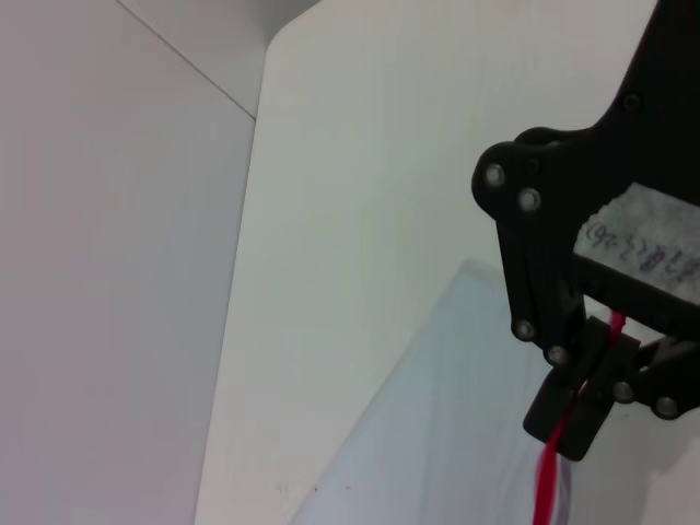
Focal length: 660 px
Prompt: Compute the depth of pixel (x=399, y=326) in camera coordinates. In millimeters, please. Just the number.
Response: 323

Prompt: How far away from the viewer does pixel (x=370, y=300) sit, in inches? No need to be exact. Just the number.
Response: 14

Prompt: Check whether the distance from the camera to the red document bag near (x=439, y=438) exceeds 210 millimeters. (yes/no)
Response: Yes

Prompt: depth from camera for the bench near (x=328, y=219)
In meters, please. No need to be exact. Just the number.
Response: 0.39

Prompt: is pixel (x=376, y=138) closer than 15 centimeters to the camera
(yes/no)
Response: No

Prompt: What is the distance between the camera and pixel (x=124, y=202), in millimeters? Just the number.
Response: 410

